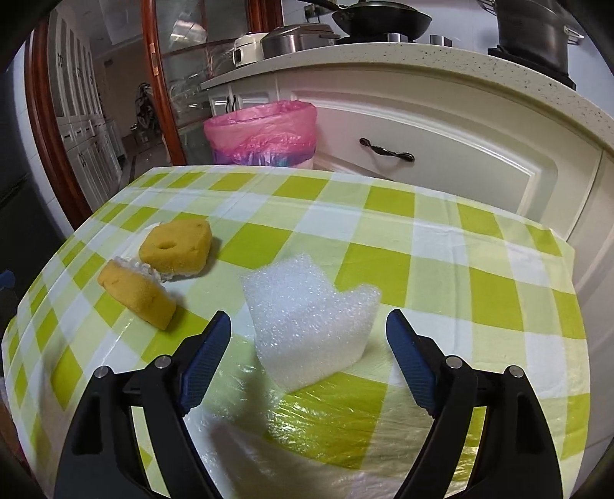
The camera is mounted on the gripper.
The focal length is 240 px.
Q1. Is the point at <292, 403> nearer than 0.06 meters to the camera or not?
A1. No

Q2. Would you say the point at <355, 133> lies more than 0.71 meters from where the camera is?
A2. No

Q3. How far does the camera sit from the point at <345, 253>? Use metres. Tell me briefly.
A3. From the lens, the point at <345, 253> is about 0.202 meters away.

Q4. the point at <477, 282> further from lens than the point at <312, 139>
A4. No

Q5. The point at <503, 204> to the point at <355, 133>, how far? Use metres. Tell me briefly.
A5. Measured in 3D, the distance from the point at <503, 204> to the point at <355, 133> is 0.324 meters.

Q6. how far away is the point at <182, 329> from the camera in this shot
Use metres. Tell me briefly.
A6. The distance between the lens and the point at <182, 329> is 0.157 meters.

